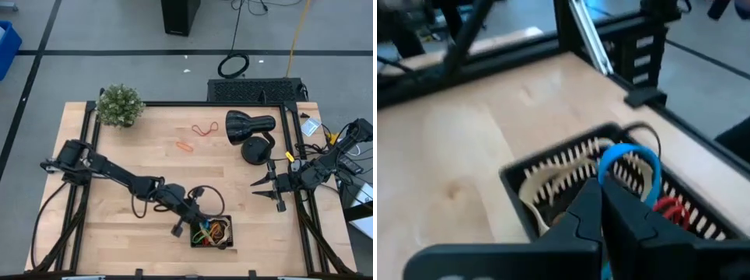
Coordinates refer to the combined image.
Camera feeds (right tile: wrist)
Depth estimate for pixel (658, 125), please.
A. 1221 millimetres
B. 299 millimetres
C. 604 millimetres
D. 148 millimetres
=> B.
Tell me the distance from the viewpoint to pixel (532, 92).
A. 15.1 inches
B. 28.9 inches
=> A.
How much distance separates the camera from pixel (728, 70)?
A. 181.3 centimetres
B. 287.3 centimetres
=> A.
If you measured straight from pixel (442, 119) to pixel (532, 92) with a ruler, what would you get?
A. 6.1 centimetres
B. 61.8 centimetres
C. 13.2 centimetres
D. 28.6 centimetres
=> C.
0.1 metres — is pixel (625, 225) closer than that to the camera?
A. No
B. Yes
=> B.
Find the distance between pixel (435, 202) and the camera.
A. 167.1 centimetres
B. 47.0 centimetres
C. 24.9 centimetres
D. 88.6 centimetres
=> C.
